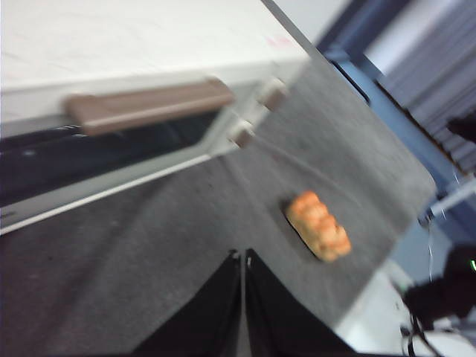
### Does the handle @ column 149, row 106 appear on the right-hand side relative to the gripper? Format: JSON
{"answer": false}

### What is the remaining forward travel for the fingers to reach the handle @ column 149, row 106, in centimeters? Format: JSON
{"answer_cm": 13.0}

